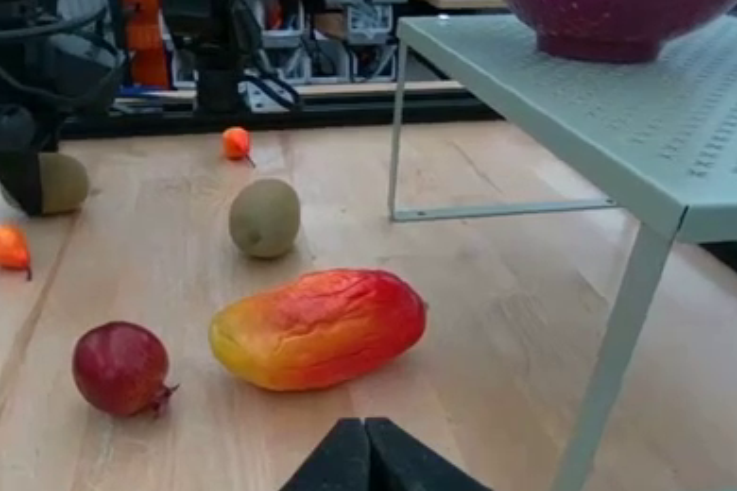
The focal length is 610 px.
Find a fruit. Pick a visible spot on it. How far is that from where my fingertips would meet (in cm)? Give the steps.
Where the fingertips would meet: pixel (362, 439), depth ≈ 10.9 cm
Fruit: pixel (312, 333), depth ≈ 31.8 cm
Ahead = object depth - fingertip depth = 31.8 - 10.9 = 20.9 cm
Right of the fingertips ≈ -0.5 cm
Down from the fingertips ≈ -2.0 cm
Distance = sqrt(ahead^2 + right^2 + down^2) = sqrt(20.9^2 + (-0.5)^2 + (-2.0)^2) = 21.0 cm
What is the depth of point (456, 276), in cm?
44.2
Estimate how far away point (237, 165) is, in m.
0.623
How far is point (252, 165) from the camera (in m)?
0.623
